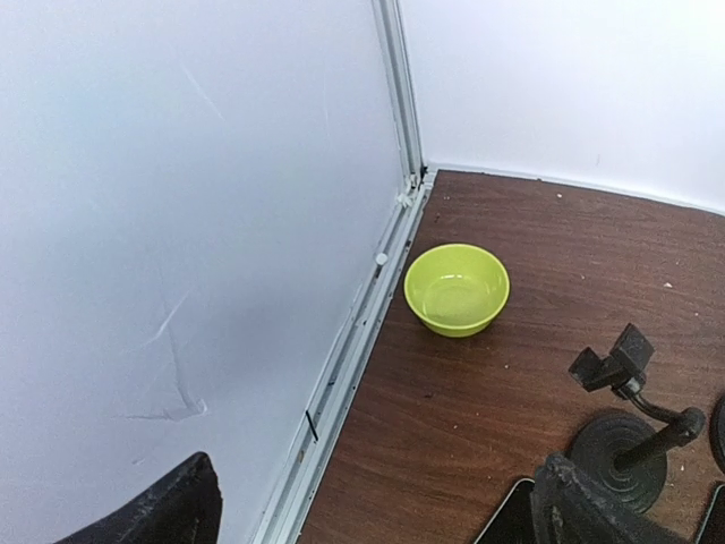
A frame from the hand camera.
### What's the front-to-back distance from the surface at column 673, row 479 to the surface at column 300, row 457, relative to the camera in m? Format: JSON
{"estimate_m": 0.134}

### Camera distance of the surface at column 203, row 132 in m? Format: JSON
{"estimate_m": 0.233}

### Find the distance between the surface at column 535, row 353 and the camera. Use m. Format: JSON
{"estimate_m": 0.389}

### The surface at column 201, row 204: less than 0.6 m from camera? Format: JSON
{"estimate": true}

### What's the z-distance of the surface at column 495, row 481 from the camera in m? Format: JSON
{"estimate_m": 0.316}

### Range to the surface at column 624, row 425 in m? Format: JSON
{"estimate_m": 0.302}

